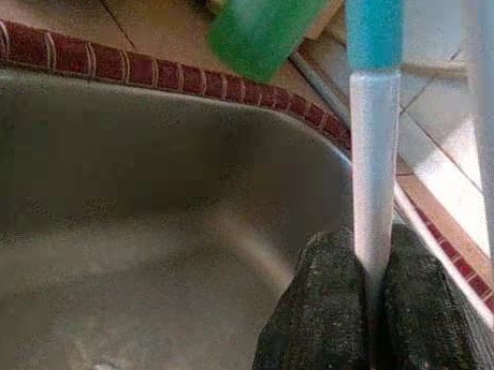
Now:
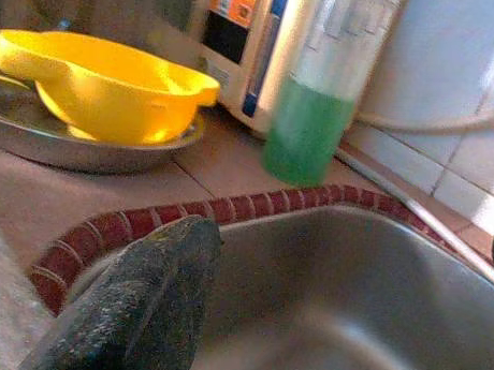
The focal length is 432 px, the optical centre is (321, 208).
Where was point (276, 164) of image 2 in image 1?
[223, 43]
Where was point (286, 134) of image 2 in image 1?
[241, 9]
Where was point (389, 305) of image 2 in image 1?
[307, 231]
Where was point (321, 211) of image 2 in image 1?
[260, 112]
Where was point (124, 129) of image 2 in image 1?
out of view
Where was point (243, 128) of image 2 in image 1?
out of view
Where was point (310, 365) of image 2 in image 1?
[210, 272]
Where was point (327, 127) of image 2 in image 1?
[290, 15]
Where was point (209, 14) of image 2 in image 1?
out of view
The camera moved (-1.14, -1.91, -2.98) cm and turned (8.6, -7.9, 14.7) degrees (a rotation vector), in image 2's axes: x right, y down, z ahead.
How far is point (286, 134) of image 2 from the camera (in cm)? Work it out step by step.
Same point in image 1: (241, 9)
Lens distortion: small
With the camera's turn undone = (241, 9) rotated by (-8.6, 7.9, -14.7) degrees = (267, 103)
Parallax in y = 103 - 134 = -31 px
Pixels from centre = 103 - 208 = -105 px
Depth = (focal length * move down - pixels from centre * move ahead) / parallax = (432 * (-1.91) - (-105) * (-2.98)) / (-31) = (-825.12 - 312.9) / (-31) = -1138.02 / (-31) = 36.7 cm
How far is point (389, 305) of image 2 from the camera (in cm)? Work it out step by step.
Same point in image 1: (307, 231)
Lens distortion: small
With the camera's turn undone = (307, 231) rotated by (-8.6, 7.9, -14.7) degrees = (381, 292)
Parallax in y = 292 - 305 = -13 px
Pixels from centre = 292 - 208 = 84 px
Depth = (focal length * move down - pixels from centre * move ahead) / parallax = (432 * (-1.91) - 84 * (-2.98)) / (-13) = (-825.12 - (-250.32)) / (-13) = -574.8 / (-13) = 44.2 cm
